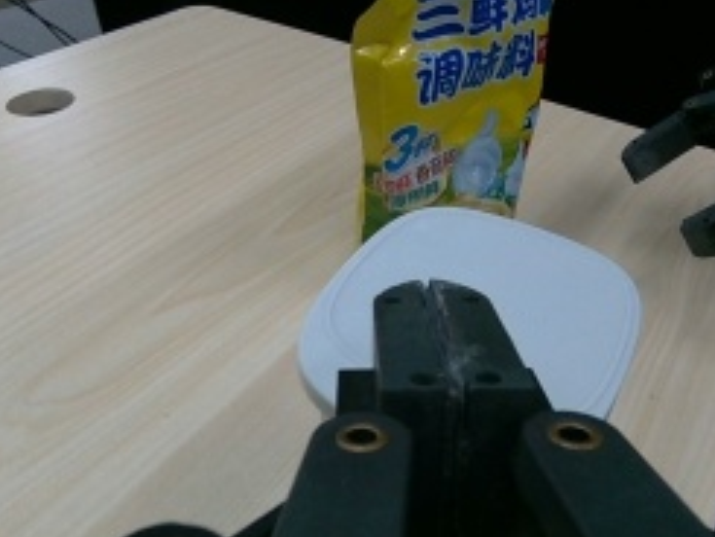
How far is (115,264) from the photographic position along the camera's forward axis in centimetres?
34.8

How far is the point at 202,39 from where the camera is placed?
0.625 metres

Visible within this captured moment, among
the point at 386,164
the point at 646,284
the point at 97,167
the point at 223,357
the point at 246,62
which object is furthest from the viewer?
the point at 246,62

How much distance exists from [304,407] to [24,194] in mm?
247

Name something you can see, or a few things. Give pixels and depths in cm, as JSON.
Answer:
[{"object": "pouch", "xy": [459, 77], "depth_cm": 26.7}]

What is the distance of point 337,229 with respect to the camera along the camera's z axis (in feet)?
1.250

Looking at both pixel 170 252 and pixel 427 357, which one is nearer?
pixel 427 357

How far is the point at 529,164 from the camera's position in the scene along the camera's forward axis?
17.74 inches

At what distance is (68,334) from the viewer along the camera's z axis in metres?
0.305

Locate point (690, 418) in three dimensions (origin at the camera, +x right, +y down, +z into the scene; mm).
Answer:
(149, 67, 275)

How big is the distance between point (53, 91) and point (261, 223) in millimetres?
257

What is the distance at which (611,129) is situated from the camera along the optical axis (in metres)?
0.499

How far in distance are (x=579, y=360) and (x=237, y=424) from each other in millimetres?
171

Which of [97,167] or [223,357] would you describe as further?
[97,167]

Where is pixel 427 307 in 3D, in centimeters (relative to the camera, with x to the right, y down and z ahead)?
(1.3, 0.7, 11.4)

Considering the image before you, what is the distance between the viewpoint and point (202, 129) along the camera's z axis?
0.476m

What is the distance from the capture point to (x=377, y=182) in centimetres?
28.1

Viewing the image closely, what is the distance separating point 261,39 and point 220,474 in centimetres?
49.2
